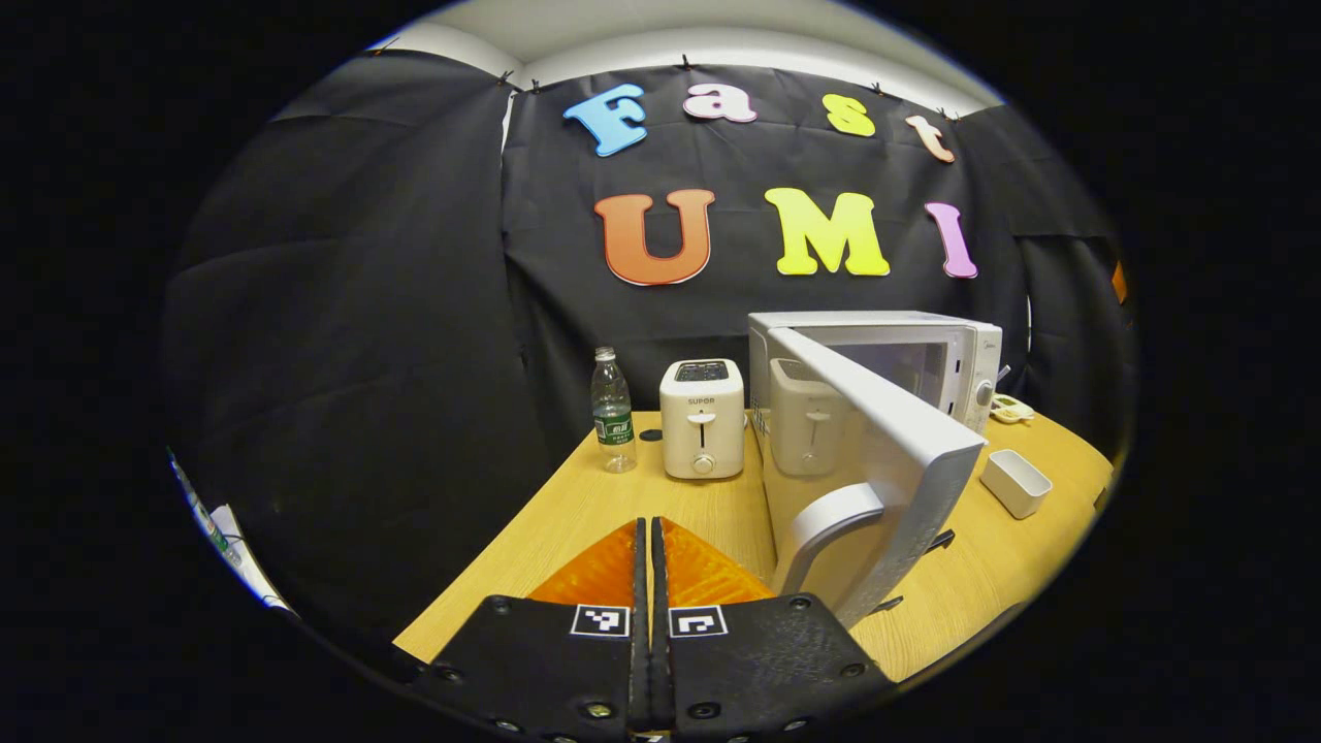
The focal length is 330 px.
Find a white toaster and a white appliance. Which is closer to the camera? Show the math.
White toaster: at (704, 419), depth: about 41.7 cm
White appliance: at (869, 452), depth: about 11.5 cm
Comparison: 11.5 < 41.7
Closer to the camera: white appliance
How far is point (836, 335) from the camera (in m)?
0.36
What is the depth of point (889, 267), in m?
0.71
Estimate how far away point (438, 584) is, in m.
0.53
